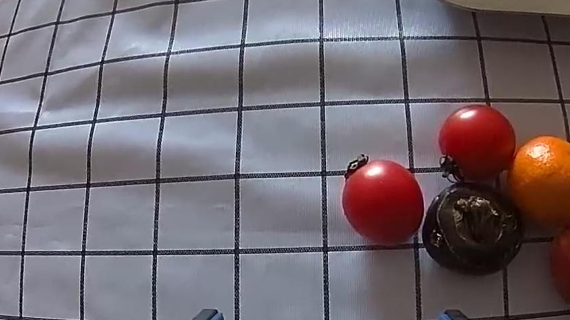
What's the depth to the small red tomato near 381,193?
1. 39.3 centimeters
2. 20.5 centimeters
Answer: 2
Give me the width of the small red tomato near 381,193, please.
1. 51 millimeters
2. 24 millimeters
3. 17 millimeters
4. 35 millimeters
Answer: 4
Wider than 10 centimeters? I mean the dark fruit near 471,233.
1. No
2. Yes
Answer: 1
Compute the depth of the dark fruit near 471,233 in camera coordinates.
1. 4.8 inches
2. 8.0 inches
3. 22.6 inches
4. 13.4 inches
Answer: 2
